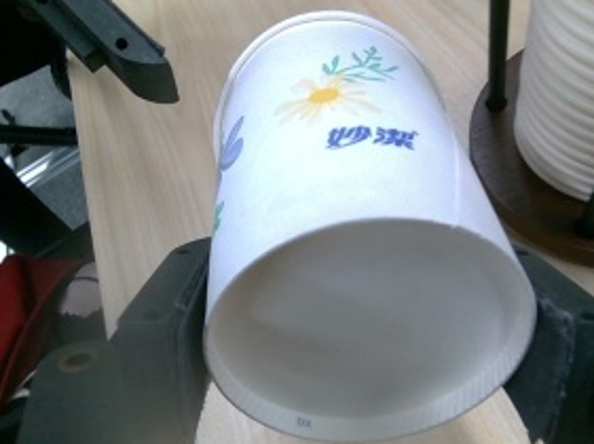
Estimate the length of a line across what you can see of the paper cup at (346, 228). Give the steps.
Real size ≈ 4.3 cm
Endpoints: (208, 296), (473, 168)
Size in pixels = √((473 - 208)² + (296 - 168)²) = 294 px
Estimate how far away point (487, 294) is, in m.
0.063
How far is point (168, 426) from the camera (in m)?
0.063
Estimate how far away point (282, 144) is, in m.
0.068
